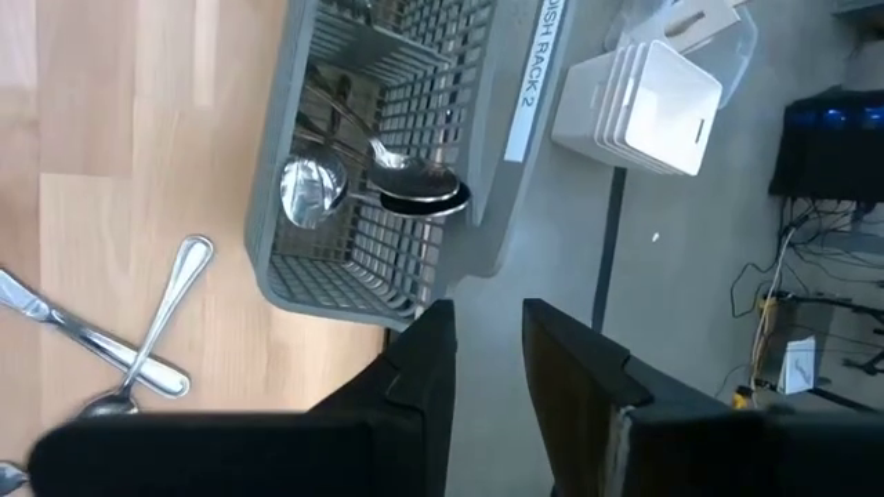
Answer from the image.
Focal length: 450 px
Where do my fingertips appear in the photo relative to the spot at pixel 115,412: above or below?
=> In the photo, the fingertips are above the spot at pixel 115,412.
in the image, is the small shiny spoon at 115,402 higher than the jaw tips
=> No.
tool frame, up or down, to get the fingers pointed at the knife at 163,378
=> Move the gripper down.
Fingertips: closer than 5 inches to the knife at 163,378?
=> no
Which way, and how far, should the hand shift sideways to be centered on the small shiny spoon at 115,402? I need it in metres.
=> It's 0.239 metres to the left.
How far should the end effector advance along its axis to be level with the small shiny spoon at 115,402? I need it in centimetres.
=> The small shiny spoon at 115,402: 15.7 centimetres.
